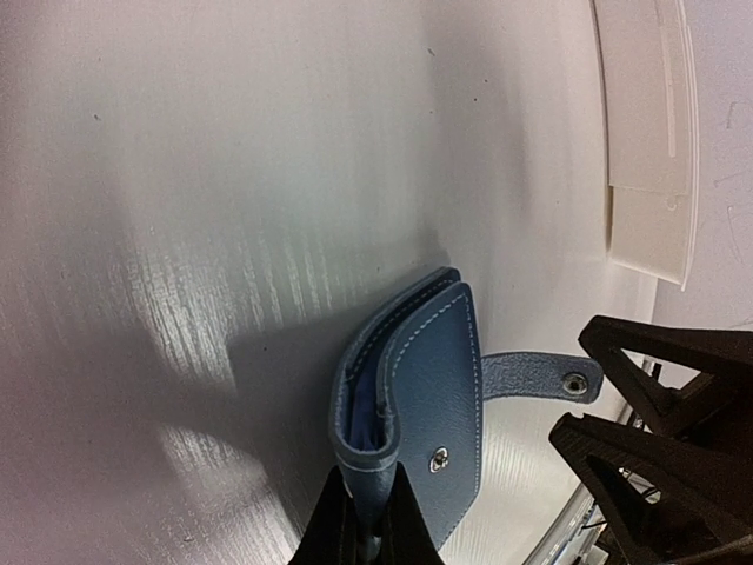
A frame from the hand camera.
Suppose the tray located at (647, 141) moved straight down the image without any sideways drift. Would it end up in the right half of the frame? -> Yes.
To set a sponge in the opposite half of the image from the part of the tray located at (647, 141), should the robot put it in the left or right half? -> Left.
